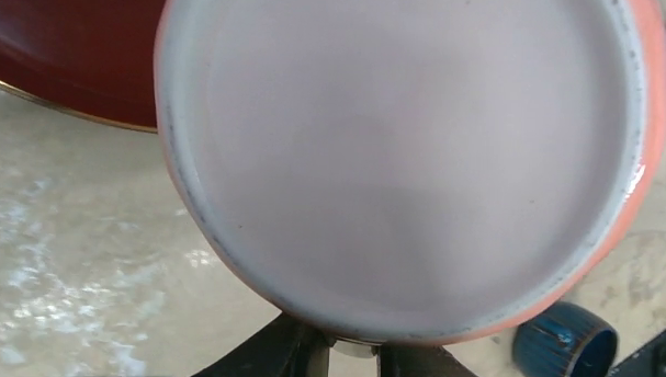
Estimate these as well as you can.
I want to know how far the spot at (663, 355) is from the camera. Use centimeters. 58.8
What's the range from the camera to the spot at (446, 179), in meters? 0.091
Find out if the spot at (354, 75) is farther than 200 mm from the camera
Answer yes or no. no
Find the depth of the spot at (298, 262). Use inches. 3.8
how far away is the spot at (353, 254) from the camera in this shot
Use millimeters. 96
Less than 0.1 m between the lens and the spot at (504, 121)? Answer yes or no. yes
